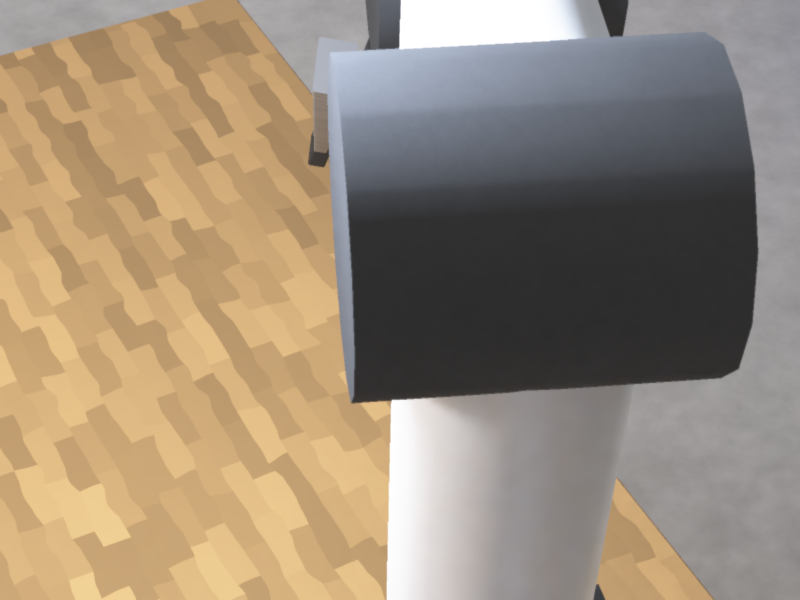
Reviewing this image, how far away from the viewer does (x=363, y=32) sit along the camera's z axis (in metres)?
3.01

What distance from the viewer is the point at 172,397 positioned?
1205 millimetres

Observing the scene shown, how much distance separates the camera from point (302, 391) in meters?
1.21

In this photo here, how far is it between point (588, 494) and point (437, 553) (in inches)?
2.34

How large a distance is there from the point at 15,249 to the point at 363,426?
0.28 meters

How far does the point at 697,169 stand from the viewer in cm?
53.7

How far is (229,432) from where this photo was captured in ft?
3.88

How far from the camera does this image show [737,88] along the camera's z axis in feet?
1.80

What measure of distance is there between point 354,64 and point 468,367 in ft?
0.30

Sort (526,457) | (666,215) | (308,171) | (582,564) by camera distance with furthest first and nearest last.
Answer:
(308,171) → (582,564) → (526,457) → (666,215)

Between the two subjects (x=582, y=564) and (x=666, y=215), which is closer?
(x=666, y=215)

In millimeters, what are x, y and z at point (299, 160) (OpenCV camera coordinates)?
(-70, -98, 1379)

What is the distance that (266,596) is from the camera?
1.09 meters

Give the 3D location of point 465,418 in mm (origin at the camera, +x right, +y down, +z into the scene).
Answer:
(20, 36, 605)

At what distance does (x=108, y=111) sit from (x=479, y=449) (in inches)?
33.82

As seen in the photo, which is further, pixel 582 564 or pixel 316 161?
pixel 316 161

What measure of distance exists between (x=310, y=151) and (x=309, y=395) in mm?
154

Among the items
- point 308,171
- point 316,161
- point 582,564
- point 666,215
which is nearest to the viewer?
point 666,215

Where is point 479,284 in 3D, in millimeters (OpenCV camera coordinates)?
(22, -4, 537)

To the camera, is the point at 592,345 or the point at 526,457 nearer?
the point at 592,345

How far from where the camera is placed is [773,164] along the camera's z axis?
2.77 meters

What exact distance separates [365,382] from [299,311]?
70.8cm

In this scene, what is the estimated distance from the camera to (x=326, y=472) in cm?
115.8
